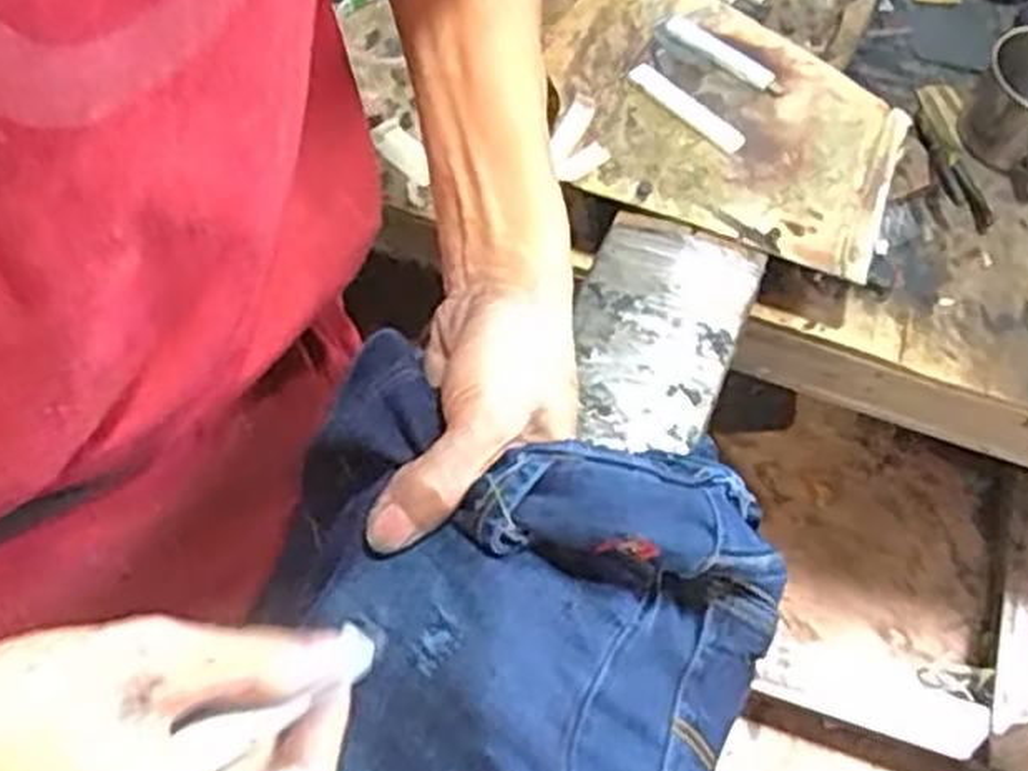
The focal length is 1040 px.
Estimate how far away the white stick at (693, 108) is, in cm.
67.6
